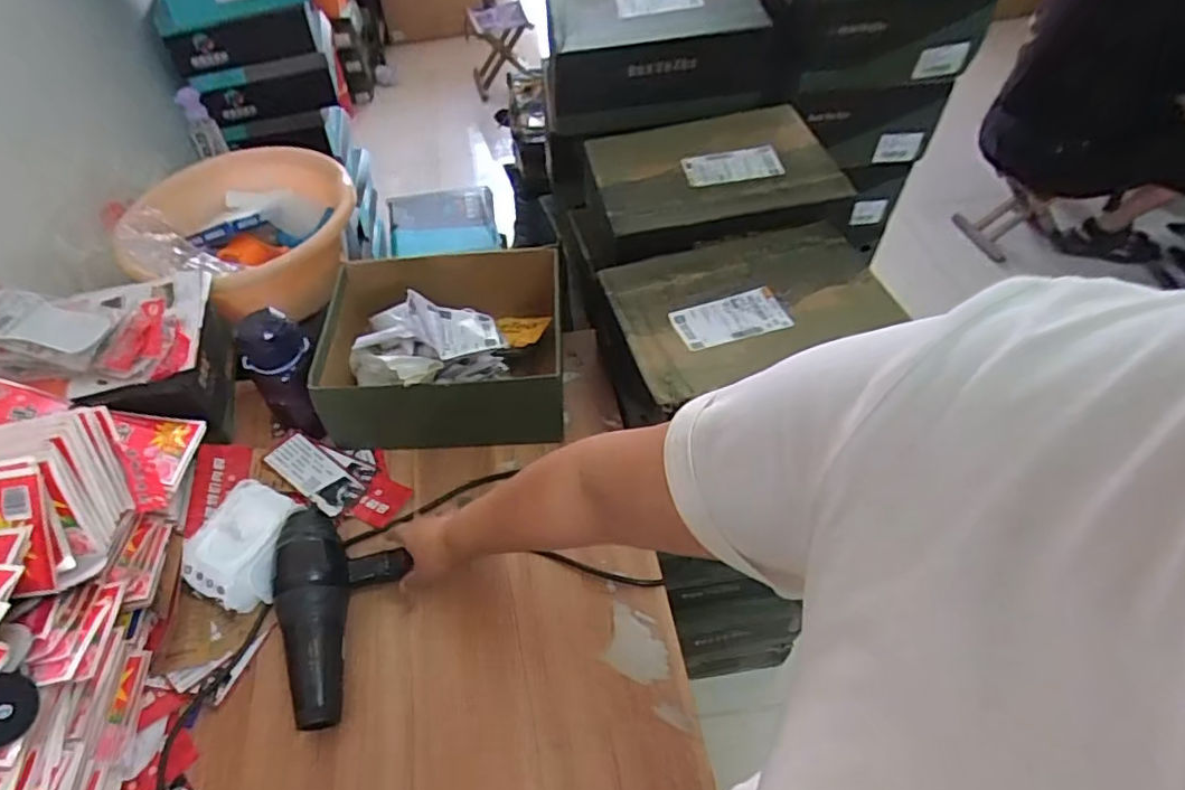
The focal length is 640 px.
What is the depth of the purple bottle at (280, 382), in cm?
85.1
